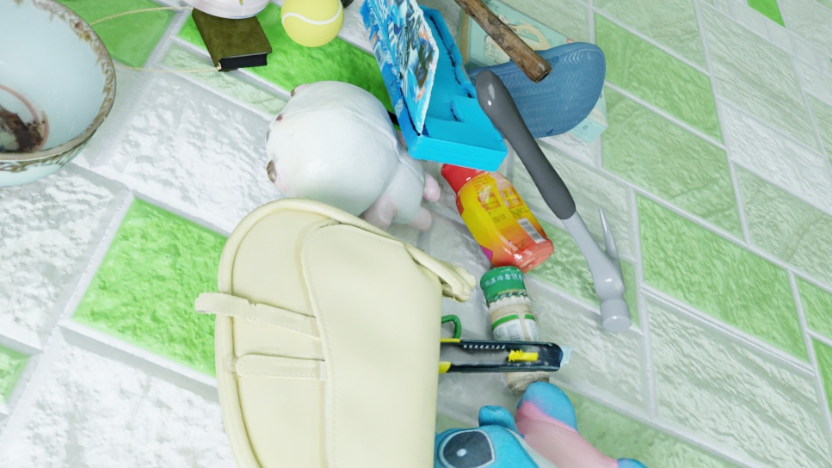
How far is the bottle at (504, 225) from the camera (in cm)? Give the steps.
Opposite edges: (453, 165), (525, 272)
True size ≈ 12.8 cm
Apparent size = √((525 − 453)² + (272 − 165)²) = 129 px
Focal length ≈ 790 px
Depth = focal length × true size / apparent size = 790 × 12.8 / 129 = 78.4 cm
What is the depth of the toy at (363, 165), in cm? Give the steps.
Opposite edges: (267, 130), (440, 187)
True size ≈ 16.3 cm
Apparent size = √((440 − 267)² + (187 − 130)²) = 182 px
Depth = focal length × true size / apparent size = 790 × 16.3 / 182 = 70.8 cm
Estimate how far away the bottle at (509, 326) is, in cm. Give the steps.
Opposite edges: (496, 267), (530, 384)
True size ≈ 10.8 cm
Apparent size = √((530 − 496)² + (384 − 267)²) = 122 px
Depth = focal length × true size / apparent size = 790 × 10.8 / 122 = 69.9 cm
